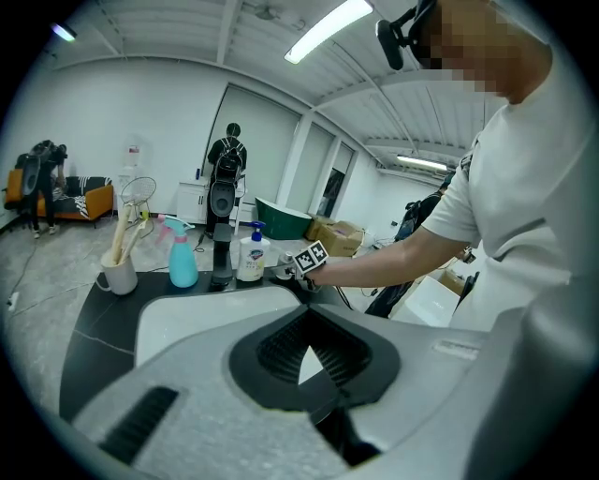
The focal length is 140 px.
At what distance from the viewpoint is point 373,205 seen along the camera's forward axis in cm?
461.5

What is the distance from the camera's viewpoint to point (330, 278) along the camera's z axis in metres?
0.423

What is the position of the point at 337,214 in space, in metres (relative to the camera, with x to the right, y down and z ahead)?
(1.077, -0.718, 4.193)

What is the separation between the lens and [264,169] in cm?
274.2

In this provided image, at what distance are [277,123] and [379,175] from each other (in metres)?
3.802

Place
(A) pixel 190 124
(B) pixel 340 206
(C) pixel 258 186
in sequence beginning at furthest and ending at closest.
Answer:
(B) pixel 340 206 > (C) pixel 258 186 > (A) pixel 190 124

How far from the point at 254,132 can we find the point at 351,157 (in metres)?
2.813

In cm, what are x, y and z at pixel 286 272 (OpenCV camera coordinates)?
(-5.2, 11.8, 47.1)

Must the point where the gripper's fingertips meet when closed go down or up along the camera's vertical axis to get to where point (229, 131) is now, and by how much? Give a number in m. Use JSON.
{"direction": "up", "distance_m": 1.544}

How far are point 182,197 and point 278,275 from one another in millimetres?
2170

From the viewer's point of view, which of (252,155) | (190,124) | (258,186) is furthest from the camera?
(258,186)

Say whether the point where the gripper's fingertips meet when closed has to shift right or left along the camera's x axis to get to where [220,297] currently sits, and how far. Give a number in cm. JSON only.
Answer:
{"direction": "left", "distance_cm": 24.2}

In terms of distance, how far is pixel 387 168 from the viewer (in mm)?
4039

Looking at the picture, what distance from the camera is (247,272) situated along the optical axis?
42.6 cm

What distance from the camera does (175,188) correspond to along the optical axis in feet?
6.179

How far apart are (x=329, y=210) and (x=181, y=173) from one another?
12.544 ft

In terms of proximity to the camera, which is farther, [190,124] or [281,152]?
[281,152]

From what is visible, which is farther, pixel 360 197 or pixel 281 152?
pixel 360 197

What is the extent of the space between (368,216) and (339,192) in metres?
1.664

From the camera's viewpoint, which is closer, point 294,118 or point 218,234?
point 218,234

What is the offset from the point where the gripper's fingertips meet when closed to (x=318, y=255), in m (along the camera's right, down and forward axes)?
(0.043, 0.001, 0.320)

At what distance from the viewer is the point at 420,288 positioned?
135.9 cm

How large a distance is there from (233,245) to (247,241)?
74.20 inches

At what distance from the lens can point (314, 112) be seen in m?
2.499

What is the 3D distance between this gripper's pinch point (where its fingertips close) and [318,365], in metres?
0.291

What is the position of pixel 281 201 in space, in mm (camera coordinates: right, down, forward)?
(-472, -833, 3125)

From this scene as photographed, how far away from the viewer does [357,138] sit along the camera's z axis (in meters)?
3.072
